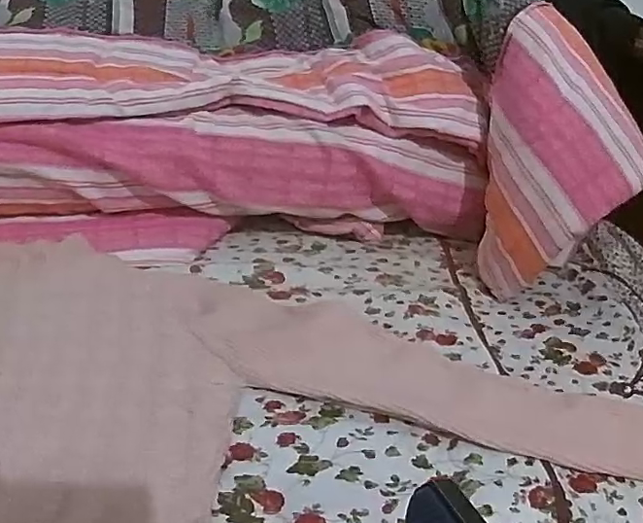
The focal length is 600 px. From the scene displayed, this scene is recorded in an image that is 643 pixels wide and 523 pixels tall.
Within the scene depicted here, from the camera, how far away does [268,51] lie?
0.721 meters

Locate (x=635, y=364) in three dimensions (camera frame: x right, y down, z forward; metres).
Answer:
(0.310, 0.087, 0.515)

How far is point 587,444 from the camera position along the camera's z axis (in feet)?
1.350

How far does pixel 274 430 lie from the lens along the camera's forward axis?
1.282ft

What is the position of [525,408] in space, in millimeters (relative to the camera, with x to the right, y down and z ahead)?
(165, 108, 441)

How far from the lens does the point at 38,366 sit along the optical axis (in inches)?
15.81

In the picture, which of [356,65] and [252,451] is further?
[356,65]

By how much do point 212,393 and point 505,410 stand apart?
0.224m

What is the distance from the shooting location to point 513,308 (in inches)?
24.21

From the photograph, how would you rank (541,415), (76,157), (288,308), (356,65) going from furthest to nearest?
(356,65) > (76,157) > (288,308) > (541,415)

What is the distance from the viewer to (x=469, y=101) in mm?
680

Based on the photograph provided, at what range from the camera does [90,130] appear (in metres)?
0.577

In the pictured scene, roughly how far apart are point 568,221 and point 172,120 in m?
0.415

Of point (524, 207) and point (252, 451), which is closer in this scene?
point (252, 451)

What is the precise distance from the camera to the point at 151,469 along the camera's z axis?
334mm

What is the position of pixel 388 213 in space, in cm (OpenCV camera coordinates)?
(8.0, -5.6, 70.6)

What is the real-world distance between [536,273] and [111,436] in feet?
1.418

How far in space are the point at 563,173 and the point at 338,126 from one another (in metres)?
0.247

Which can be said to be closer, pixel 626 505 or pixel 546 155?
pixel 626 505

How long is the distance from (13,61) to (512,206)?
554 mm

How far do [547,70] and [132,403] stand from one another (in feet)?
1.704

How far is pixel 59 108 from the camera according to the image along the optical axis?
563 mm

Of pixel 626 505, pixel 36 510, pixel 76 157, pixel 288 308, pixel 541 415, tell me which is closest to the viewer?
pixel 36 510
